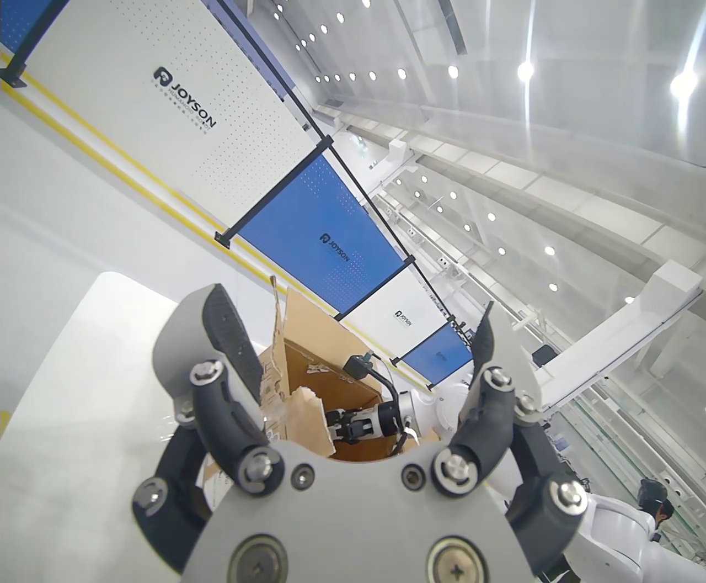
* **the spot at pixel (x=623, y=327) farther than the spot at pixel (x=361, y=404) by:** 4.6 metres
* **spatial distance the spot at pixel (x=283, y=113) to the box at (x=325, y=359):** 1.9 metres
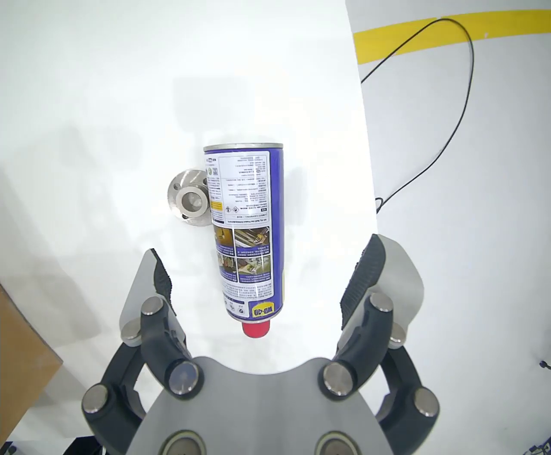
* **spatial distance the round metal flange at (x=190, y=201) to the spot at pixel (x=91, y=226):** 0.1 metres
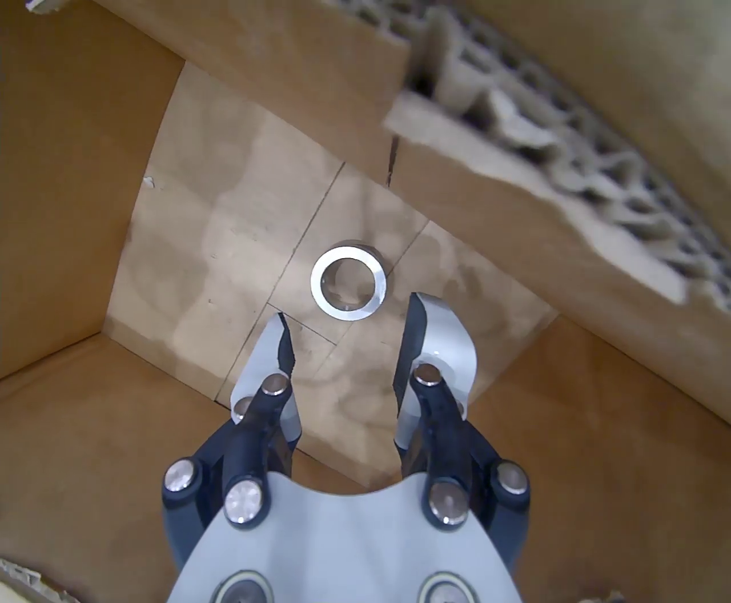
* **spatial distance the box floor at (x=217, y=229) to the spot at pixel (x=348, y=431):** 0.2 metres
